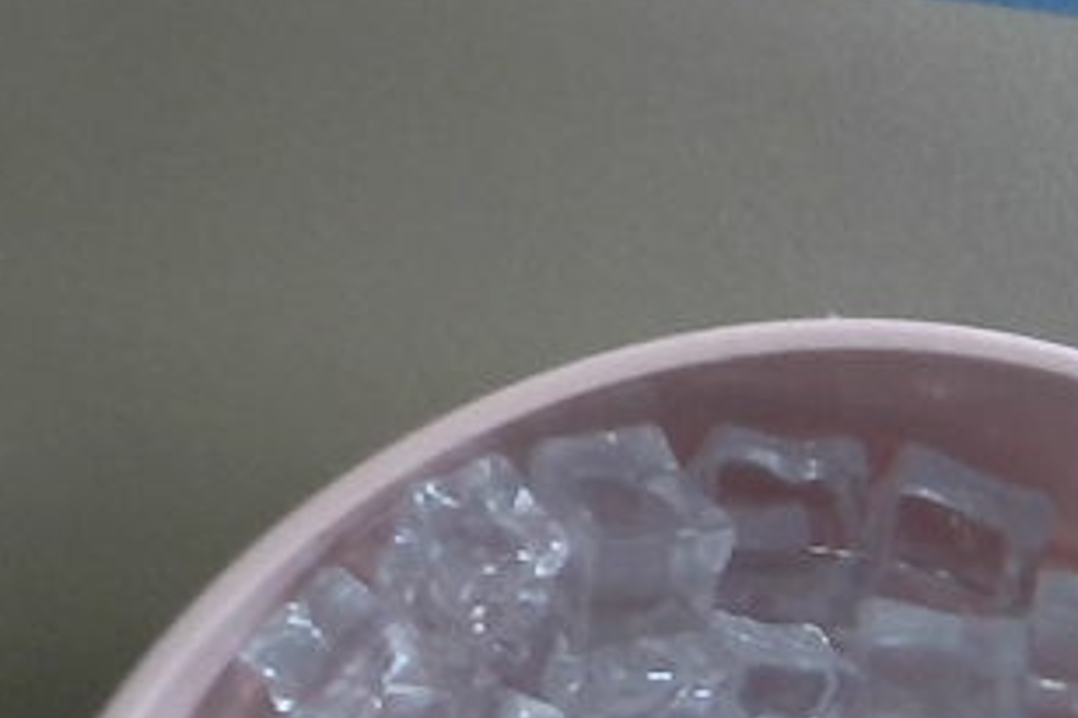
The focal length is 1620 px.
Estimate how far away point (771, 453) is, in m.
0.228
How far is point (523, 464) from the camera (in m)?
0.224
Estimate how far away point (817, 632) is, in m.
0.231
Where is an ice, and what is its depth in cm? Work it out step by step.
Location: (960, 537)
Edge pixels: (868, 510), (1036, 561)
Span in the image = √((1036 - 868)² + (561 - 510)²) = 176 px
Physical span ≈ 2.4 cm
Distance from the camera = focal length · physical span / span in the image = 1620 · 2.4 / 176 = 22.1 cm
